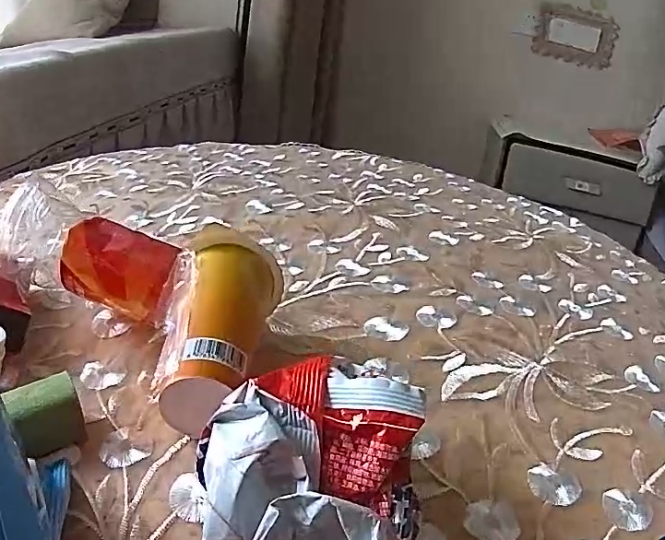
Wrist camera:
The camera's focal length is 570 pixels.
What distance is the surface at x=258, y=320 from the camera at? I'd say 25.3 centimetres.
Give a pixel on a nightstand, and its distance along the optical axis in centimetres. x=576, y=181, 144.3 centimetres
